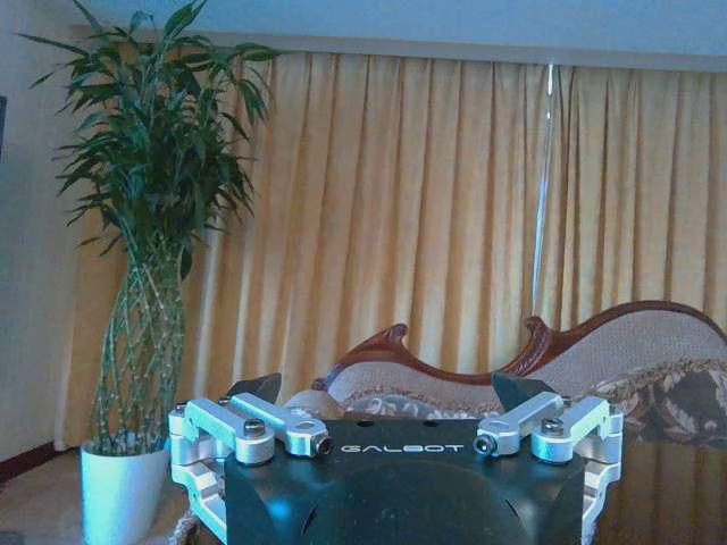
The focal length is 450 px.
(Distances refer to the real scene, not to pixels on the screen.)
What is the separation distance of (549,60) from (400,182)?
102.5 centimetres

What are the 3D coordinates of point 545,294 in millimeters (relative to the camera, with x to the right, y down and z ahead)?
(942, 87, 2330)

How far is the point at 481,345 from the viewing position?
2366 millimetres

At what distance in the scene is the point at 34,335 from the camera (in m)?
2.199

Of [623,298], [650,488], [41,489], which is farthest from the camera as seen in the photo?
[623,298]

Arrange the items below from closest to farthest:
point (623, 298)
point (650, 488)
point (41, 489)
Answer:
1. point (650, 488)
2. point (41, 489)
3. point (623, 298)

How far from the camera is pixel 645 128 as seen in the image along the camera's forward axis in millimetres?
2408

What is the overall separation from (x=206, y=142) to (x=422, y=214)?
115.8 centimetres

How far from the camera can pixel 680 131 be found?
2.387m

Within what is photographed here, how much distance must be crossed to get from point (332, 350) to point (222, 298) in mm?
667

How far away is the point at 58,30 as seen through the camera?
219.1 cm

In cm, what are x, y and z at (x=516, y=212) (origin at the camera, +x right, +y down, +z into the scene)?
(80.1, -34.8, 237.2)

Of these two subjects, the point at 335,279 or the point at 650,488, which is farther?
the point at 335,279

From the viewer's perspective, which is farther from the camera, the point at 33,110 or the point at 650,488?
the point at 33,110

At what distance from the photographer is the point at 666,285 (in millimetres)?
2353

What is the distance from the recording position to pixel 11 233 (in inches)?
79.94

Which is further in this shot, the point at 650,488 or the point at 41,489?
the point at 41,489

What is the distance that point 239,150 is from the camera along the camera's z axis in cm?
243.9

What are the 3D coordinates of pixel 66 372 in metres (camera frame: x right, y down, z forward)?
(-1.633, 0.518, 2.411)

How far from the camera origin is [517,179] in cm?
238.7

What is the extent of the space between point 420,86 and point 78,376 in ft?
8.080

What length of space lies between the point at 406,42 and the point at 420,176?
69.0 cm

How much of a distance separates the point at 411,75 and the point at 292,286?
1.342m
